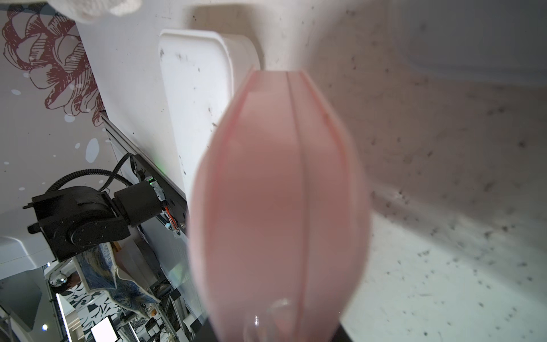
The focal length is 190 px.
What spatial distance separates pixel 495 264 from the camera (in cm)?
8.2

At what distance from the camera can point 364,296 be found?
0.135 metres

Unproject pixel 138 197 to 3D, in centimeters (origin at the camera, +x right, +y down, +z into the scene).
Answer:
(-21.9, 4.4, 31.5)

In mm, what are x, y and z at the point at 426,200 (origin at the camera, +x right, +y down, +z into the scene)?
(73, 14, 90)

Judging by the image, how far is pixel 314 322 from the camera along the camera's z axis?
64 millimetres

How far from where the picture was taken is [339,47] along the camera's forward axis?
9.1 cm

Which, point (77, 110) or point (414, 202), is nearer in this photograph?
point (414, 202)

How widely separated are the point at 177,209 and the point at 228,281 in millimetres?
288

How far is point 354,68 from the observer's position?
89mm

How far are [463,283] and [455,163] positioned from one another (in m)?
0.058

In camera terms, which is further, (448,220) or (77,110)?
(77,110)

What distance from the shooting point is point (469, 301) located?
93mm

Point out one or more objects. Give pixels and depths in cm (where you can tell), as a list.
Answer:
- white case [195, 103]: 13.2 cm
- pink pencil case [281, 192]

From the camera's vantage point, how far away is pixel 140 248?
0.667 metres

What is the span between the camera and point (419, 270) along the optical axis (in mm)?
103

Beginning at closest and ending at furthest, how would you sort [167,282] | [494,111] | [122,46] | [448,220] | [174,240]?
[494,111]
[448,220]
[122,46]
[174,240]
[167,282]

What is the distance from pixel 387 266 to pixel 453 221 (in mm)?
45

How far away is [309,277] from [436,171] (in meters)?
0.069
